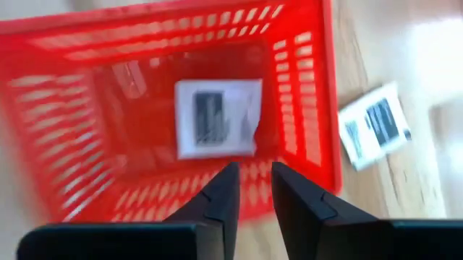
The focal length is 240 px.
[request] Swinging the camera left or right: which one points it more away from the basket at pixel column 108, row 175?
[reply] right
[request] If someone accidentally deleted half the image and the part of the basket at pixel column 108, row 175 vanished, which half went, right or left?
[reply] left
